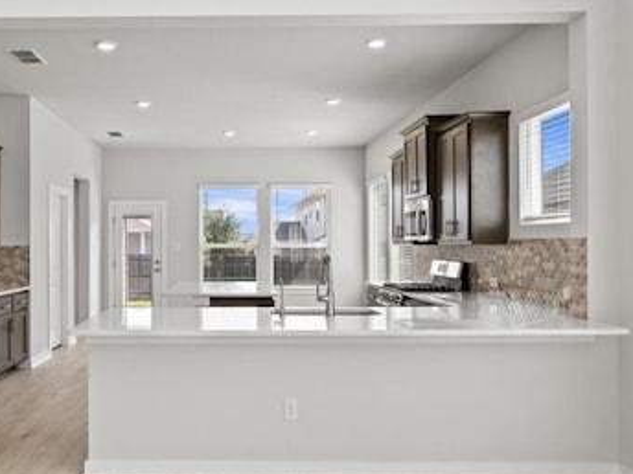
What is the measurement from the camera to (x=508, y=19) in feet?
13.0

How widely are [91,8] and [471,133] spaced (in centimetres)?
296

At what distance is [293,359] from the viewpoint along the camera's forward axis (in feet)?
12.4

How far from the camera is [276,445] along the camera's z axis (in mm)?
3764

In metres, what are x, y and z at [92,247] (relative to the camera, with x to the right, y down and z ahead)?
(-3.14, 0.14, 9.43)

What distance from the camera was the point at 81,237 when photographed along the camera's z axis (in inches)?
370

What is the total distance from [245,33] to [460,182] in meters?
1.96

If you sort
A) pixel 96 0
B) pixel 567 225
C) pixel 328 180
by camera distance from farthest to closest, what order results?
1. pixel 328 180
2. pixel 567 225
3. pixel 96 0

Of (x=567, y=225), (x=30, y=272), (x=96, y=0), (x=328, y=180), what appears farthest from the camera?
(x=328, y=180)

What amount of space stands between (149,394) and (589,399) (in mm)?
2374

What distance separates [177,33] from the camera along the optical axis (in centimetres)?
495

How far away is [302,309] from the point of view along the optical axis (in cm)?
474

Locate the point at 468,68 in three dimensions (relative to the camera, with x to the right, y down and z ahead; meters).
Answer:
(1.28, -1.44, 6.26)

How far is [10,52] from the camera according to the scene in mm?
5208

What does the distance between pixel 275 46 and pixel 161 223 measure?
5.33 meters

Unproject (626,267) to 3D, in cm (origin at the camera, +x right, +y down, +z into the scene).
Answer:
(160, 16, 388)

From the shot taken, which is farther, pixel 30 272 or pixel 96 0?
pixel 30 272

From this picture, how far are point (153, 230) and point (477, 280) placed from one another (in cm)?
552

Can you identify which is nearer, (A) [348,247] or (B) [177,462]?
(B) [177,462]

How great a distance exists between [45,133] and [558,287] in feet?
17.8

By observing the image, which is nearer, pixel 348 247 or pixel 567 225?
pixel 567 225

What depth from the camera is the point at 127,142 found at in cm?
949

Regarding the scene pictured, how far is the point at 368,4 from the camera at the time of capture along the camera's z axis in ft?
12.5
